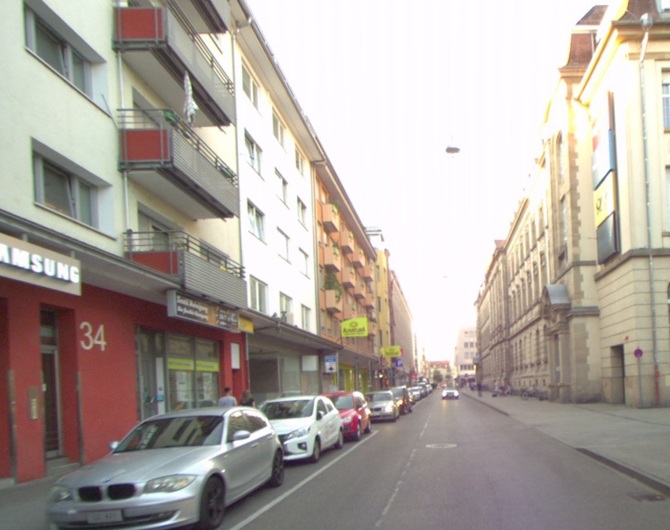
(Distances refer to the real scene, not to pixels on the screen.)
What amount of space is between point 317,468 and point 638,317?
17659mm

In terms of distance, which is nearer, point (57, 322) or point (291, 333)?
point (57, 322)

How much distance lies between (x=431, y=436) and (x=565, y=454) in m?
5.46

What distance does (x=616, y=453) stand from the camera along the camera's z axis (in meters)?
9.71

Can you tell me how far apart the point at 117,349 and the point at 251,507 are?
6.75m

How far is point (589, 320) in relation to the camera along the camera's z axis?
27.3 metres

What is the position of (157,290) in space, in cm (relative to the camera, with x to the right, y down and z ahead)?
(-380, 69, 1330)

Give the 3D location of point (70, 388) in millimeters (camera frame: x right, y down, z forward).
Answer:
(-5156, 2591, 11829)

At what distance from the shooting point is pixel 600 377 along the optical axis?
86.9ft

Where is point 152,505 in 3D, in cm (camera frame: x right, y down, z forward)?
(-193, 258, 582)

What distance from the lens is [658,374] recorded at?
2071 centimetres

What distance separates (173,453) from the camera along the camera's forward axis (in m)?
8.19

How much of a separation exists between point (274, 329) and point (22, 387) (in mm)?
10501

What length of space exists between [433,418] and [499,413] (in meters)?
5.37

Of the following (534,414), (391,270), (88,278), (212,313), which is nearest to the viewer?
(88,278)

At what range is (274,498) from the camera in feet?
27.7

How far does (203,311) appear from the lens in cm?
1499

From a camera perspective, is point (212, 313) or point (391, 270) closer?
point (212, 313)

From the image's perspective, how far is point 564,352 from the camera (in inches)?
1118

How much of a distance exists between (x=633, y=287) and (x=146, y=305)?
19438 mm

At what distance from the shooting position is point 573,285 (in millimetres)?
28328

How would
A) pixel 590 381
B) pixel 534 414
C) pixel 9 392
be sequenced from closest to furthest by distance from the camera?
1. pixel 9 392
2. pixel 534 414
3. pixel 590 381

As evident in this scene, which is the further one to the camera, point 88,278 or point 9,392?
point 88,278
